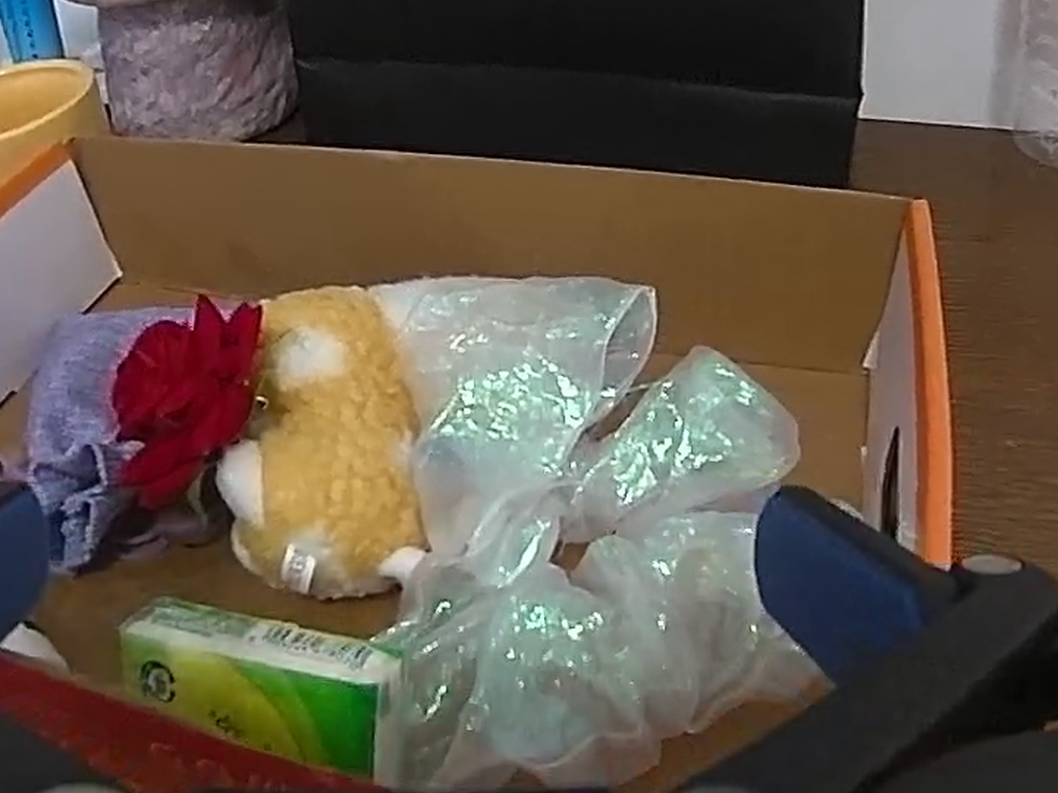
Before I do anything, I need to know how wide the tan plush toy near 319,492 is.
[a] 0.194 metres [b] 0.098 metres [c] 0.050 metres [d] 0.025 metres
[c] 0.050 metres
Which object has the greater depth, the green packet near 295,690 or the tan plush toy near 319,492?
[a] the tan plush toy [b] the green packet
[a] the tan plush toy
